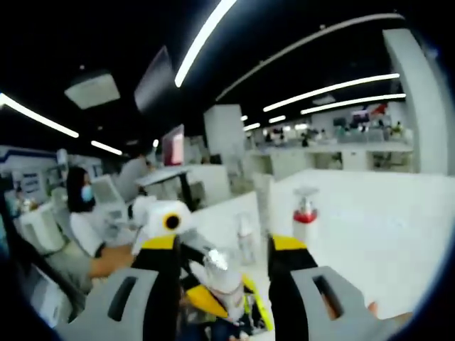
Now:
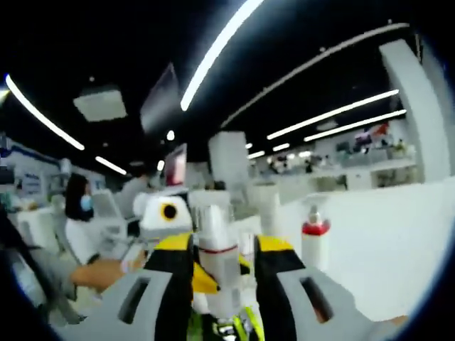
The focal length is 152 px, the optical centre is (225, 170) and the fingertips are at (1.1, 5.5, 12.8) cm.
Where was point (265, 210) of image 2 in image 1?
[261, 195]
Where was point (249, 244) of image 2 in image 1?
[247, 225]
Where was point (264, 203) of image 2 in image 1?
[259, 188]
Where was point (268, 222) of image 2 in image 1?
[264, 204]
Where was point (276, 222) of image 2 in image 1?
[271, 205]
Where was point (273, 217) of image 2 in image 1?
[268, 200]
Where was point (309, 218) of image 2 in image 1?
[300, 207]
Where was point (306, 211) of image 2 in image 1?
[299, 200]
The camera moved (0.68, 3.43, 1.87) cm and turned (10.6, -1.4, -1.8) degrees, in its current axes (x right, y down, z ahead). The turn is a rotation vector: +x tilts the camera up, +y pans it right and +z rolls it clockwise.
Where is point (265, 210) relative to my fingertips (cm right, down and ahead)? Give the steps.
Match in image 1: (261, 195)
Lens distortion: too large to triangulate
Estimated depth ~ 25.6 cm
Right of the camera ~ 7.1 cm
Down from the camera ~ 7.2 cm
Offset = (right, down, depth) - fingertips = (7.1, 7.2, 25.6) - (1.1, 5.5, 12.8) = (6.0, 1.7, 12.8) cm
Would the fingertips close on that exact spot? no
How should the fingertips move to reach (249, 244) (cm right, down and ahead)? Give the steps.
Match in image 1: (247, 225)
Lens distortion: too large to triangulate
Estimated depth ~ 22.6 cm
Right of the camera ~ 3.9 cm
Down from the camera ~ 12.3 cm
Offset = (right, down, depth) - fingertips = (3.9, 12.3, 22.6) - (1.1, 5.5, 12.8) = (2.8, 6.8, 9.8) cm
Would the fingertips close on that exact spot? no
